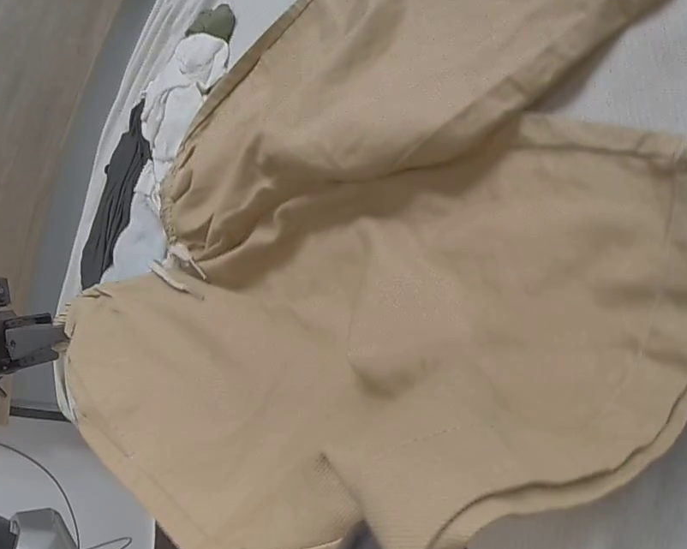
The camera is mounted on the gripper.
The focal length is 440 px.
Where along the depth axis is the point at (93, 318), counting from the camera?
It's about 0.337 meters away.
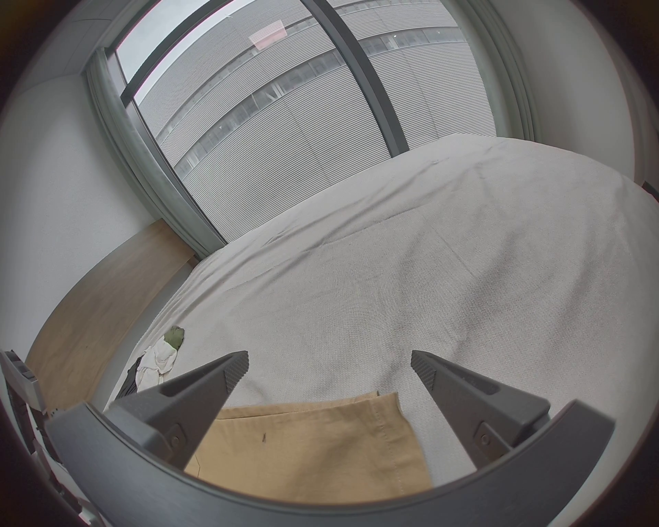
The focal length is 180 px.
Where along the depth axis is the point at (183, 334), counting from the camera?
It's about 0.406 meters away.
